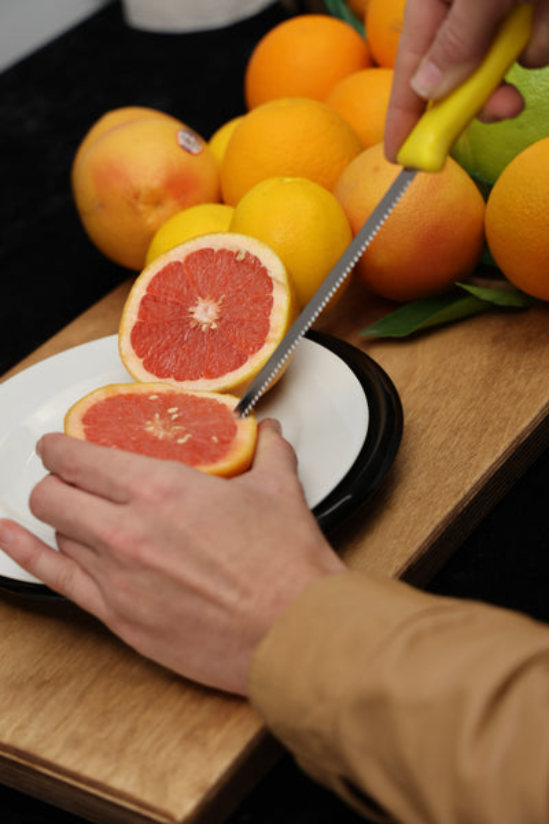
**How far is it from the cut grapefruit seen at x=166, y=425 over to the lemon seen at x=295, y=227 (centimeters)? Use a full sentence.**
The direct distance between the cut grapefruit seen at x=166, y=425 and the lemon seen at x=295, y=227 works out to 15.8 centimetres.

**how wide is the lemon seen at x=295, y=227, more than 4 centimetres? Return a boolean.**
true

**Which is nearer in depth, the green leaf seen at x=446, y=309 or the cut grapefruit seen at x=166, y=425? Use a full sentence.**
In the depth comparison of the green leaf seen at x=446, y=309 and the cut grapefruit seen at x=166, y=425, the closer one is the cut grapefruit.

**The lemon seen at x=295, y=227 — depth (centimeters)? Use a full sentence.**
In camera coordinates, the lemon seen at x=295, y=227 has a depth of 79.4 centimetres.

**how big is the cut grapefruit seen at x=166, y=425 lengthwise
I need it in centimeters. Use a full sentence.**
The estimated length of the cut grapefruit seen at x=166, y=425 is 9.5 centimetres.

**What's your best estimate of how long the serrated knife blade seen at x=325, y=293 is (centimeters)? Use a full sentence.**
The estimated length of the serrated knife blade seen at x=325, y=293 is 15.2 centimetres.

